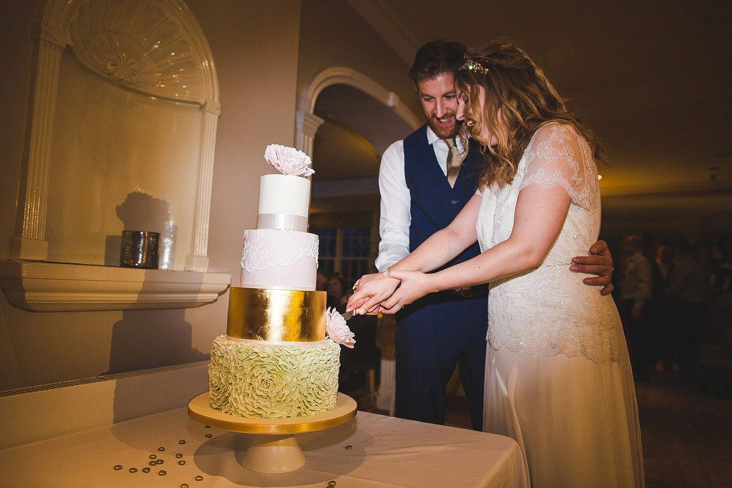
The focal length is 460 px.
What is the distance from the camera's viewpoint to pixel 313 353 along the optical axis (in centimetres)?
99

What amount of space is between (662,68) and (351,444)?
551cm

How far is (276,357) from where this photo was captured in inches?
37.2

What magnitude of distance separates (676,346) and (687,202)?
6029 millimetres

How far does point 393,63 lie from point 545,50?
1.51 meters

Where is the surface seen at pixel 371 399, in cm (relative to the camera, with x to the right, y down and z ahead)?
(6, 156, 464)

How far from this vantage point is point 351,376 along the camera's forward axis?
5.88m

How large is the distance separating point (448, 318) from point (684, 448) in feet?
9.59

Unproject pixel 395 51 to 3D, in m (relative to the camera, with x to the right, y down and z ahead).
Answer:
(0.27, -1.77, 4.26)

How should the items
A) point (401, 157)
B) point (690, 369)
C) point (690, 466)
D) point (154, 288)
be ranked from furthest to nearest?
point (690, 369) > point (690, 466) > point (401, 157) > point (154, 288)

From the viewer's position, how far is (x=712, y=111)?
597 cm

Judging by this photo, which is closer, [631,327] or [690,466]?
[690,466]

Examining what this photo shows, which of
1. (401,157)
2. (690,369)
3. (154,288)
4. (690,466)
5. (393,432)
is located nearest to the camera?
(393,432)

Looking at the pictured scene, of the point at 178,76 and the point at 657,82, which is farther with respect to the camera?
the point at 657,82

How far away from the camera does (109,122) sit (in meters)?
1.65

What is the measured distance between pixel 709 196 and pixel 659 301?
5.28 m

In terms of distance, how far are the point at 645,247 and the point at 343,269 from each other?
8.72m

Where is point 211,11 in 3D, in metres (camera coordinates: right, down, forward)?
(-0.65, -0.98, 1.95)

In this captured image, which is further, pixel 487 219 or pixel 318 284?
pixel 318 284

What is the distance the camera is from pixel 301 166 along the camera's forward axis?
1114 mm

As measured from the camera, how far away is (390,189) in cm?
226

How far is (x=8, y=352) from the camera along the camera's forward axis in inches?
50.2

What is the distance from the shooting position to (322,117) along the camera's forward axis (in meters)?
6.86
